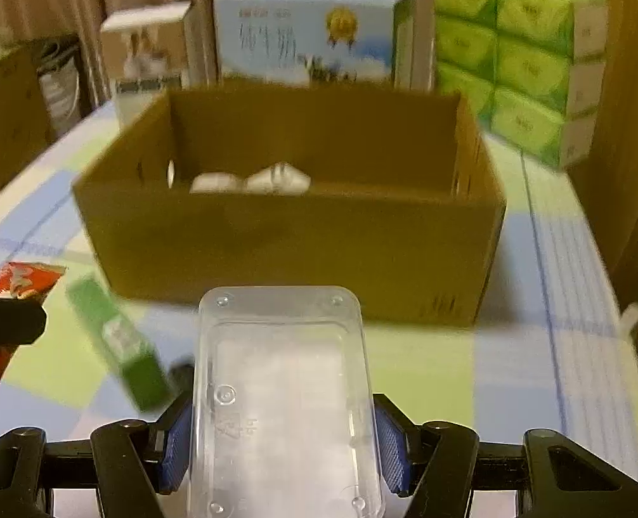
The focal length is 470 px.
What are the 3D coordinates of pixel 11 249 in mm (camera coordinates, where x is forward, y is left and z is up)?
(494, 373, 17)

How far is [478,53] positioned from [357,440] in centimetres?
66.6

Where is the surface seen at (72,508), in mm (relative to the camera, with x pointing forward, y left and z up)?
(256, 164, -166)

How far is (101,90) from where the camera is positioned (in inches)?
63.96

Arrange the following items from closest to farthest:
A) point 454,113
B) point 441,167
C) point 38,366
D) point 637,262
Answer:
point 38,366 → point 454,113 → point 441,167 → point 637,262

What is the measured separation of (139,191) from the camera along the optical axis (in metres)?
0.34

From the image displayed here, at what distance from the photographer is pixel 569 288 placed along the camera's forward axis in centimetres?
43.4

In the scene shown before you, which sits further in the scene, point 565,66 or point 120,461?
point 565,66

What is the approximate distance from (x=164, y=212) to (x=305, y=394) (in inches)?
10.11

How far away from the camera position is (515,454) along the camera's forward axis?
8.5 centimetres

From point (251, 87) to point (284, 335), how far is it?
40.8cm

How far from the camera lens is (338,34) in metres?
0.60

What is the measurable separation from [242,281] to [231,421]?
268mm

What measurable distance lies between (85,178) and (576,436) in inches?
17.50

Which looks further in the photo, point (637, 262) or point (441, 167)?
point (637, 262)

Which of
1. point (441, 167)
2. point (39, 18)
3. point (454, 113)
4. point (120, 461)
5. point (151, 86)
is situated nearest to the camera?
point (120, 461)

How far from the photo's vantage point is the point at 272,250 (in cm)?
36.2

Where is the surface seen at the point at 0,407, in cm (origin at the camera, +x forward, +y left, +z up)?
(32.3, 26.8, -12.3)

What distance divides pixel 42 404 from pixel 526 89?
26.66 inches

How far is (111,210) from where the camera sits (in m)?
0.35

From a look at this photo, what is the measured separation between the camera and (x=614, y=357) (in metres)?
0.37

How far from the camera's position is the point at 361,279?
37.1 centimetres
